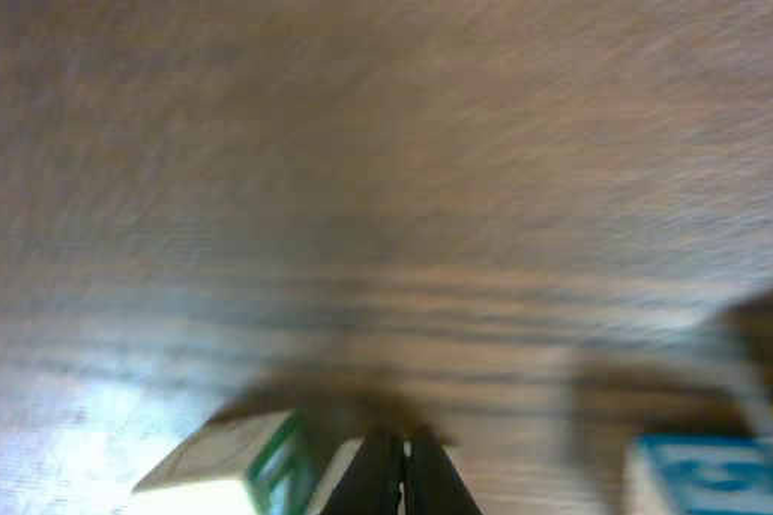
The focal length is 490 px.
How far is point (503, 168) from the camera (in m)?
0.111
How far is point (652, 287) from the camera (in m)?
0.110
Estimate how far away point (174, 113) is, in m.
0.122
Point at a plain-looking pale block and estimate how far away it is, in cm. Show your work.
Location: (228, 488)
Edge pixels: (132, 504), (312, 470)
Apparent size = √((312 − 132)² + (504 − 470)²) = 183 px
Physical size ≈ 4.2 cm
Distance = focal length × physical size ÷ apparent size = 490 × 4.2 ÷ 183 = 11.2 cm
